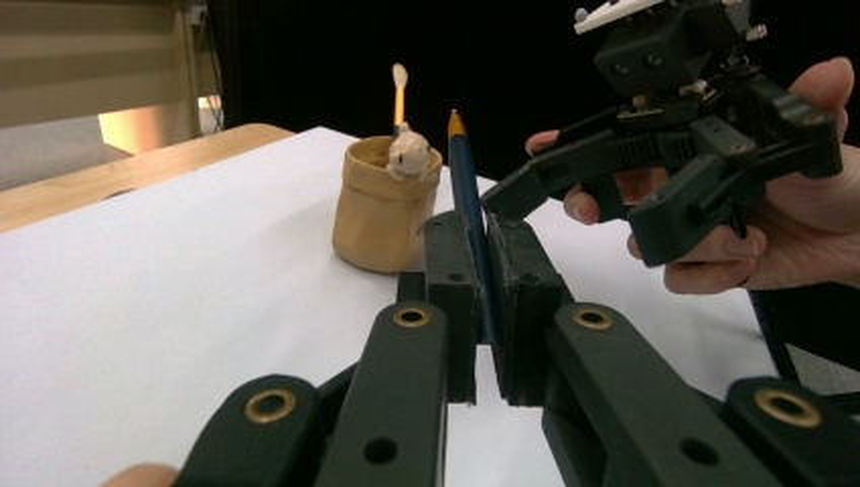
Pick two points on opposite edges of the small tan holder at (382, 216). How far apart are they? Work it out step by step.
Actual size ≈ 6.6 cm
Opposite edges: (340, 197), (432, 212)
Apparent size = √((432 - 340)² + (212 - 197)²) = 93 px
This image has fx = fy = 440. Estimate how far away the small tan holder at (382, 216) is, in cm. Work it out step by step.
Depth = focal length · actual size / apparent size = 440 · 6.6 / 93 = 31.2 cm
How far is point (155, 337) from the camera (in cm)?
23.8
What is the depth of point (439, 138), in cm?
119.1
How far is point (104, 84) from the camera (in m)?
1.431
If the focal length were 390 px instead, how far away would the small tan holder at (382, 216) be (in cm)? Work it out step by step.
Depth = focal length · actual size / apparent size = 390 · 6.6 / 93 = 27.7 cm
